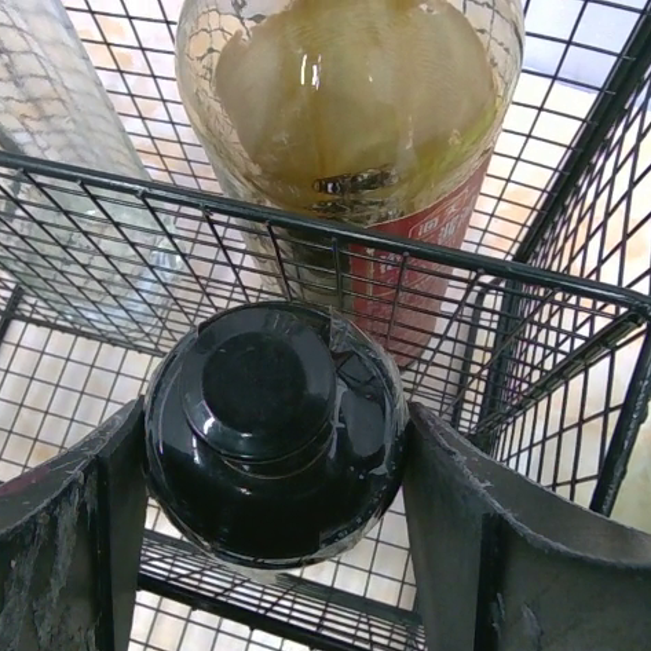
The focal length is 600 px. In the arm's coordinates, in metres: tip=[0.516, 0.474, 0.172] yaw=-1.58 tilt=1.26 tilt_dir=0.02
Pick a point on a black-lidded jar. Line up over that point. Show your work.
Black-lidded jar: pixel (277, 417)
Spot straight below the gripper: (280, 415)
Error right in the image ≈ 0.004 m
Error up in the image ≈ -0.011 m
Image right, in the arm's axes = (cos(yaw), sin(yaw)) = (cos(-1.58), sin(-1.58)) = (-0.009, -1.000)
Image up, in the arm's axes = (-sin(yaw), cos(yaw)) = (1.000, -0.009)
Move = error right × image right + error up × image up = 0.004 × (-0.009, -1.000) + (-0.011) × (1.000, -0.009) = (-0.011, -0.004) m
New position = tip + move = (0.516, 0.474) + (-0.011, -0.004) = (0.505, 0.470) m
Length of the move = √((-0.011)² + (-0.004)²) = 0.012 m
Already lined up (within 0.02 m)? 0.012 < 0.02, so yes
